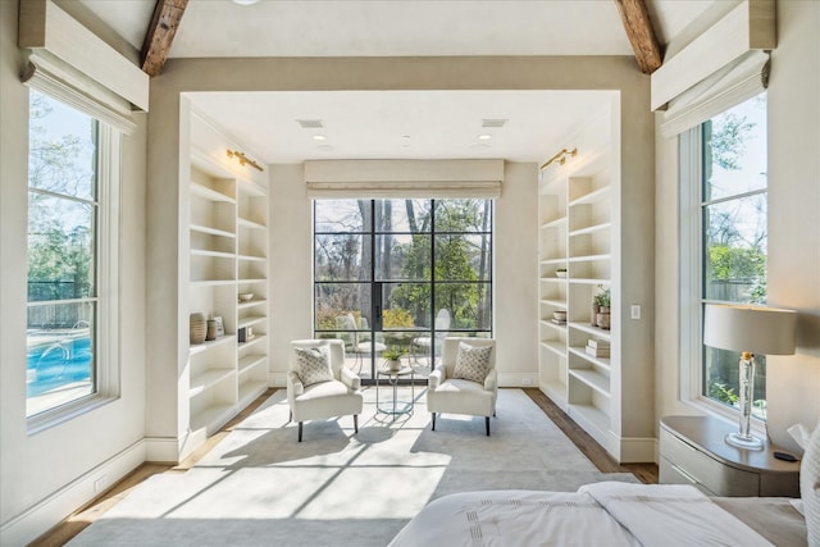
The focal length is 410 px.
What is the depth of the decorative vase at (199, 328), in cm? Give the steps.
Edge pixels: (198, 312), (198, 344)
Actual size ≈ 31.5 cm
Size in the image = 344 - 312 = 32 px
Depth = focal length × actual size / size in the image = 410 × 31.5 / 32 = 403.6 cm
